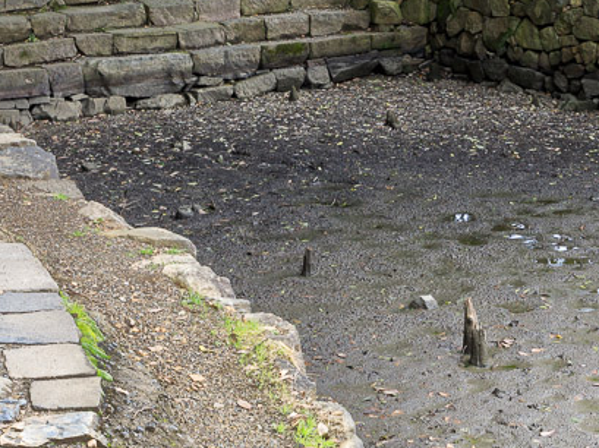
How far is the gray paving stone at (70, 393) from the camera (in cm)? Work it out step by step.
Edge pixels: (29, 395), (102, 392)
True size ≈ 21.1 cm
Apparent size = sqrt((102 - 29)^2 + (395 - 392)^2) = 73 px
Focal length ≈ 1120 px
Distance from the camera = focal length * true size / apparent size = 1120 * 21.1 / 73 = 323.7 cm
